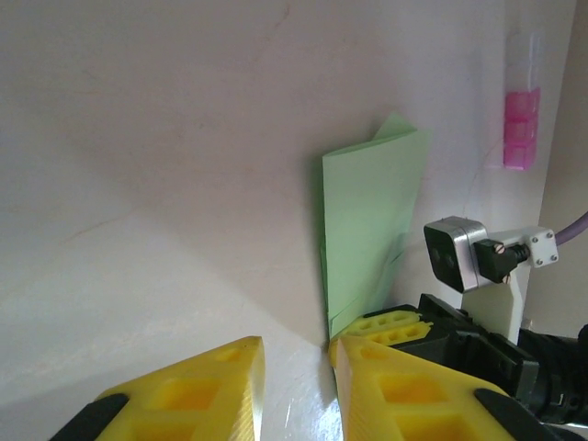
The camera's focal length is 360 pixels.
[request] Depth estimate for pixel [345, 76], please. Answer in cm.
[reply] about 20.8 centimetres
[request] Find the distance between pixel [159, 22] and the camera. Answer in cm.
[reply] about 13.4 centimetres
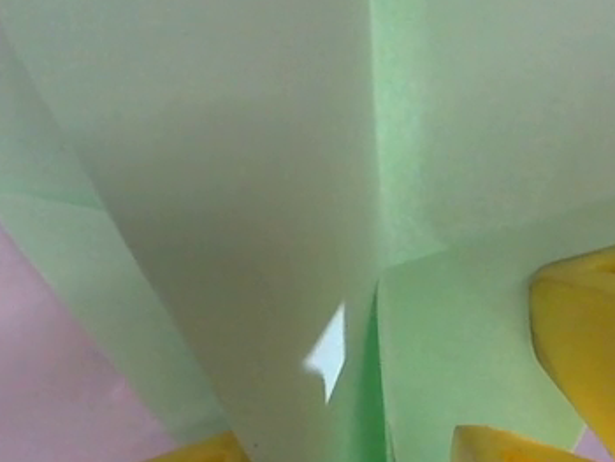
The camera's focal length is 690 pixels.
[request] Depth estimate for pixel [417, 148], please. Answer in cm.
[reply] about 10.3 centimetres
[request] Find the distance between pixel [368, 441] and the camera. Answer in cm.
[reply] about 10.7 centimetres
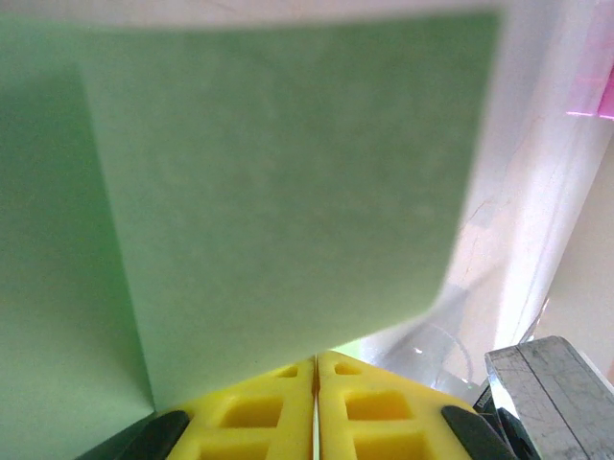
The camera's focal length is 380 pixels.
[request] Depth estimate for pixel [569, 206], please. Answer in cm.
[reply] about 39.9 centimetres
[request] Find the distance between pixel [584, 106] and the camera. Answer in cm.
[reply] about 26.6 centimetres
